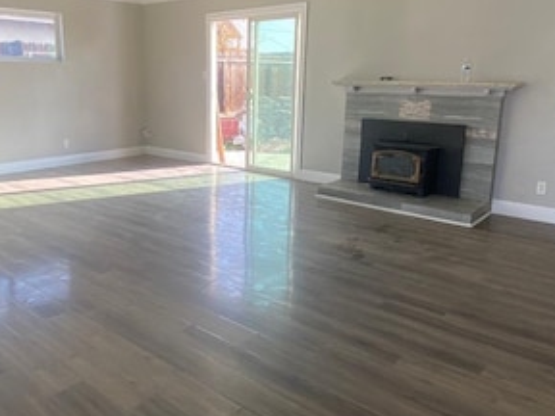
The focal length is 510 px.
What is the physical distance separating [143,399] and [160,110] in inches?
248

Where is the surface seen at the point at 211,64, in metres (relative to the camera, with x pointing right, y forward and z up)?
(-1.00, 7.12, 2.08)

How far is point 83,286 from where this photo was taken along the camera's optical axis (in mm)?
3177

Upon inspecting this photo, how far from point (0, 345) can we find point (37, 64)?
5.09 m

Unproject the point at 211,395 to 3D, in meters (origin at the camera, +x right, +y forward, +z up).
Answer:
(-0.30, 2.20, -0.79)

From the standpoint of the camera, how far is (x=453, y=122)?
5249 millimetres

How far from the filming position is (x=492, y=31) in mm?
5022

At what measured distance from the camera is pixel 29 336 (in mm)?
2552

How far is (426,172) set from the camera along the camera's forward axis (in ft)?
17.4

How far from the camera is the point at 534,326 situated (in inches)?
121

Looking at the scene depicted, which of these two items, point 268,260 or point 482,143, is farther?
point 482,143

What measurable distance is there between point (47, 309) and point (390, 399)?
1.90 meters

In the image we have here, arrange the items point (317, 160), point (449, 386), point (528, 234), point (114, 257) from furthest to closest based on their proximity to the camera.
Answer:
1. point (317, 160)
2. point (528, 234)
3. point (114, 257)
4. point (449, 386)

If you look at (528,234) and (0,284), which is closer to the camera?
(0,284)

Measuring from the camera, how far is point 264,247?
4.05 m

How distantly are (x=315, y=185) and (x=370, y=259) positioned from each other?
240cm

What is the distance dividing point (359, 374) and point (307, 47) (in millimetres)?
4590

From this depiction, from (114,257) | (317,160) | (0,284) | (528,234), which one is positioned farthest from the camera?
(317,160)

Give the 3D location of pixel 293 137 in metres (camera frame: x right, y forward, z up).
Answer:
(0.16, 6.52, 0.92)

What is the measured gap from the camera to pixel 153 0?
24.4 feet

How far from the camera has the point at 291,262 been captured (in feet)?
12.3

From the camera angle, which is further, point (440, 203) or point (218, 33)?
point (218, 33)

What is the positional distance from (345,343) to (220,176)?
4254 mm
